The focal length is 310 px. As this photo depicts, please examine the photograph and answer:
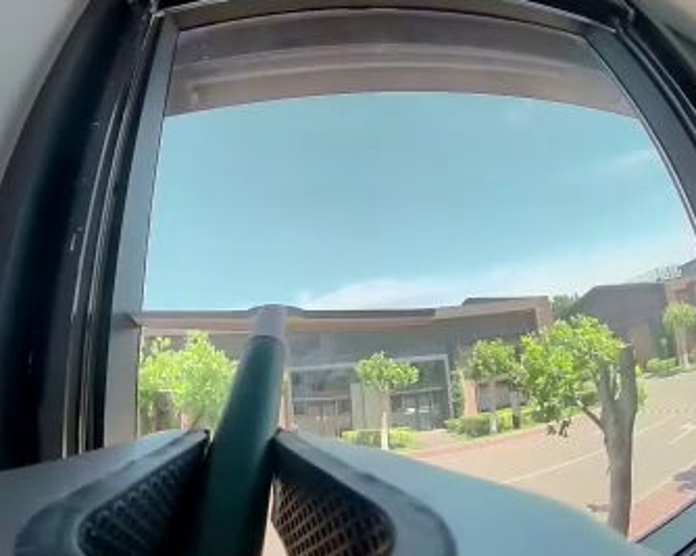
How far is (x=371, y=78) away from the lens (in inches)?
16.68

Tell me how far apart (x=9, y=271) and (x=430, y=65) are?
1.878ft

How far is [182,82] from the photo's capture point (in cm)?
36.0

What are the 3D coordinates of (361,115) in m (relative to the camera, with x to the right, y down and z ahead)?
(0.027, -0.212, 0.399)

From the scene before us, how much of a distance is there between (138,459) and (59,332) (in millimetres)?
162

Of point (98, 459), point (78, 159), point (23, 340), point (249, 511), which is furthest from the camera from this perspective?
point (78, 159)

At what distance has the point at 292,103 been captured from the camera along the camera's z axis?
0.390 m

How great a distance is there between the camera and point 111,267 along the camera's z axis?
0.196 m

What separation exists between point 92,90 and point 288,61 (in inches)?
11.51

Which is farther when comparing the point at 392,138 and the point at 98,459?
the point at 392,138

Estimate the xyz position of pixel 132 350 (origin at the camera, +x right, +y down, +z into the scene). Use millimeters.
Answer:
(-176, 64, 216)

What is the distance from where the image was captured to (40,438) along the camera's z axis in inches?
4.83

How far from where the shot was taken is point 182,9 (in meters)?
0.304

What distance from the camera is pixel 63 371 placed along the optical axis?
0.140 metres

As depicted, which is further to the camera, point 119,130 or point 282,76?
point 282,76

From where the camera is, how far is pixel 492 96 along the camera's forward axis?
439mm

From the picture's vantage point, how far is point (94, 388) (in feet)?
0.538

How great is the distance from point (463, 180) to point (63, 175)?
0.426m

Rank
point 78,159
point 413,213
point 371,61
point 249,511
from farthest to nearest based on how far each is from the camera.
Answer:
point 371,61, point 413,213, point 78,159, point 249,511

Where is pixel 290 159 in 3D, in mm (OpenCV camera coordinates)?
(-63, -143, 363)

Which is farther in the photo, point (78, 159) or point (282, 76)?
point (282, 76)

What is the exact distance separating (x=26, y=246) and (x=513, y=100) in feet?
2.000

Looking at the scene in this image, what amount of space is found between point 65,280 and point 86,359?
0.059 m
